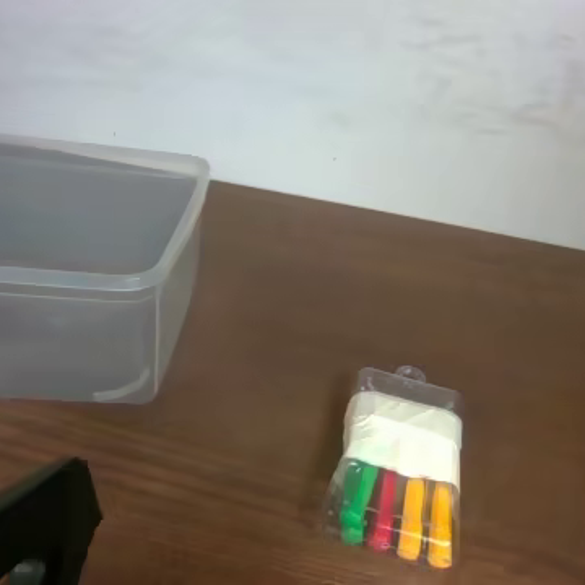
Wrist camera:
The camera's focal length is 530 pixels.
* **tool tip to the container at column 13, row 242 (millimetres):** 438
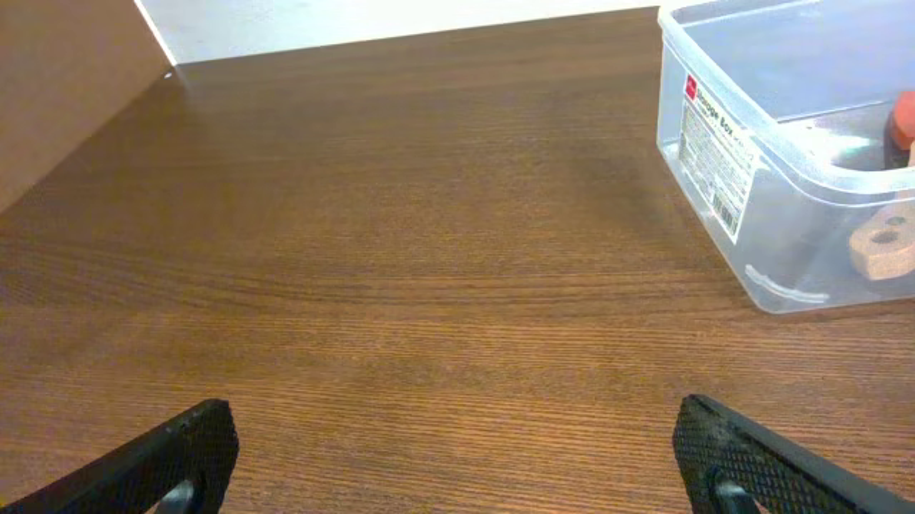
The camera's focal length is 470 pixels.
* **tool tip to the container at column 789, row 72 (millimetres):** 350
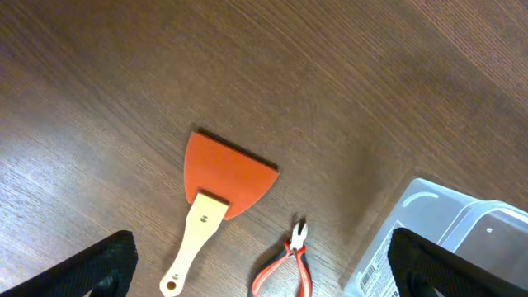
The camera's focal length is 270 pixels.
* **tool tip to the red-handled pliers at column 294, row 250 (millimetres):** 216
